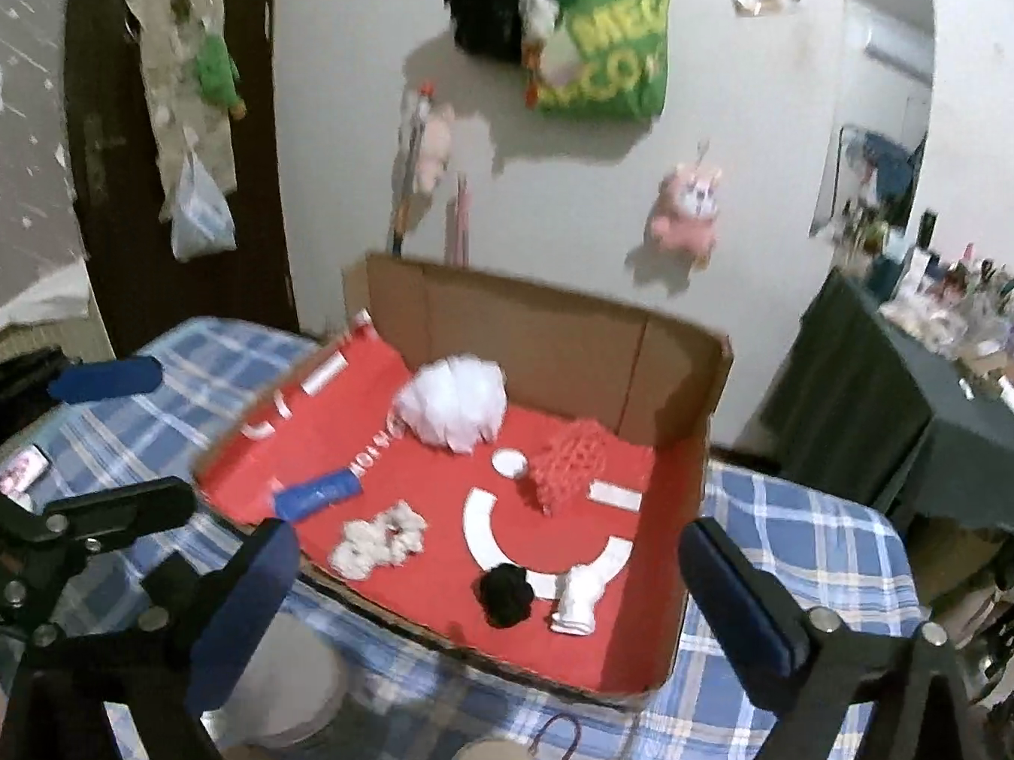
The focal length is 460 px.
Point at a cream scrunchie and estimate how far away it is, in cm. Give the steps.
Location: (381, 538)
Endpoints: (368, 520), (387, 566)
Apparent size = sqrt((387 - 368)**2 + (566 - 520)**2) = 50 px
True size ~ 3.5 cm
Depth = focal length * true size / apparent size = 460 * 3.5 / 50 = 32.2 cm
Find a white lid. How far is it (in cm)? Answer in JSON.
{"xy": [291, 688], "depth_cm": 13.7}
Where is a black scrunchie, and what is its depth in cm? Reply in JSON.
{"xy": [505, 594], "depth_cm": 27.6}
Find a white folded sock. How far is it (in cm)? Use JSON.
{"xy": [580, 601], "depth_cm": 27.9}
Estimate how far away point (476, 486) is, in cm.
38.5
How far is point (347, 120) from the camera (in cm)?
126.1
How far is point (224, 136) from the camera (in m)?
1.13
